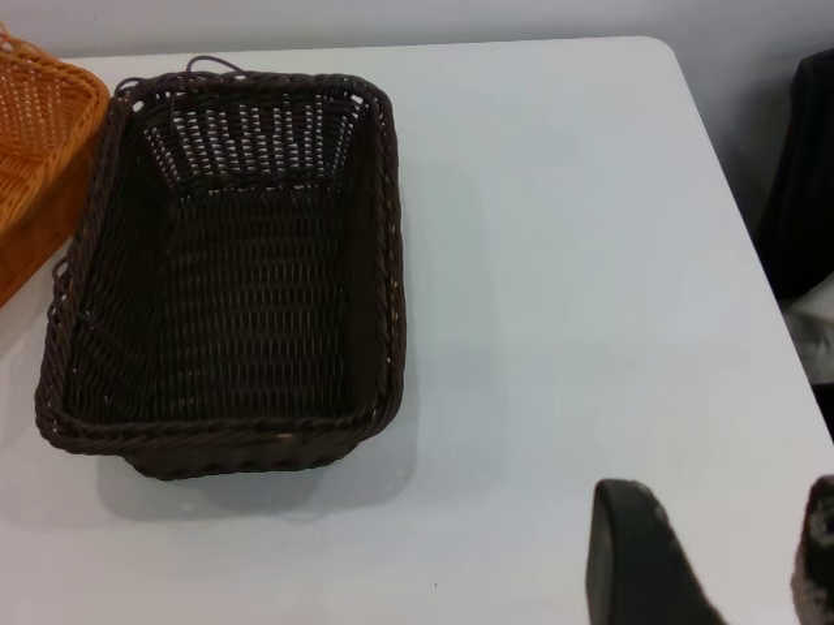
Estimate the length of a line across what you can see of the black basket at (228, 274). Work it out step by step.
Real size ≈ 20.6 cm
Edge pixels: (67, 252), (405, 297)
Size in the image = √((405 − 67)² + (297 − 252)²) = 341 px
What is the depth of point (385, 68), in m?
0.701
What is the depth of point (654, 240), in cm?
59.6
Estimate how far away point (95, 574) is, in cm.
46.4
